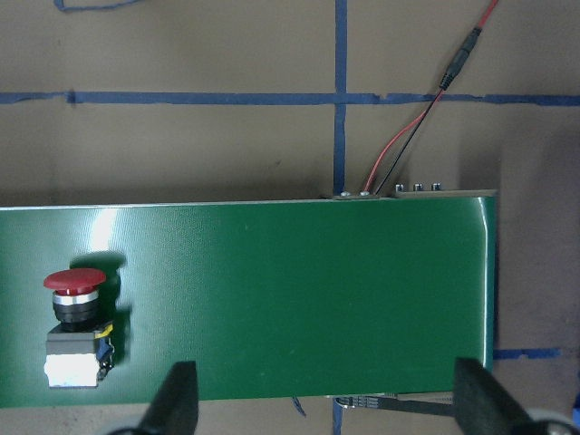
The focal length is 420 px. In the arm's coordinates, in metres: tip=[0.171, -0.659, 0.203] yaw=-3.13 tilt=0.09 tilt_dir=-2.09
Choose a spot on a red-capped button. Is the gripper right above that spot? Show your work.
Red-capped button: pixel (73, 281)
Going straight down, the gripper lands at: (300, 290)
Offset right in the picture ≈ -0.159 m
Offset up in the picture ≈ 0.014 m
Picture right, in the arm's axes = (cos(yaw), sin(yaw)) = (cos(-3.13), sin(-3.13)) = (-1.000, -0.012)
Picture up, in the arm's axes = (-sin(yaw), cos(yaw)) = (0.012, -1.000)
Move = offset right · picture right + offset up · picture up = -0.159 · (-1.000, -0.012) + 0.014 · (0.012, -1.000) = (0.159, -0.012) m
Target = tip + move = (0.171, -0.659) + (0.159, -0.012) = (0.330, -0.671) m
Distance to move = √(0.159² + (-0.012)²) = 0.159 m
Lined up (within 0.02 m)? 0.159 ≥ 0.02, so no
